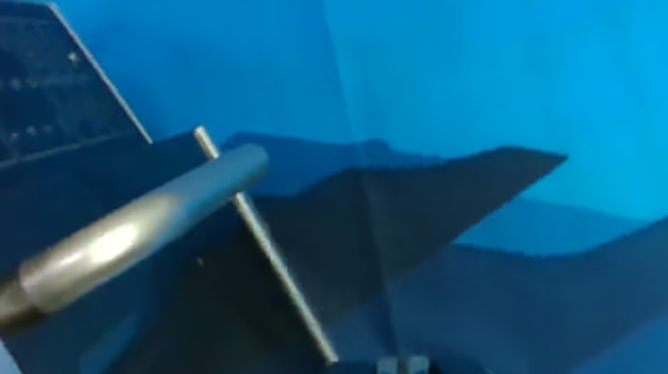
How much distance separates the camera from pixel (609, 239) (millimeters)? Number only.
427
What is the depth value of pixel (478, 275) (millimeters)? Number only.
437
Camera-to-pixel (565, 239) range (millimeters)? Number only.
430
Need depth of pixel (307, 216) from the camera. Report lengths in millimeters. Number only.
443
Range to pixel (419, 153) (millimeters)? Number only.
432
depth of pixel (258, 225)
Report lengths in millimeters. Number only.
445
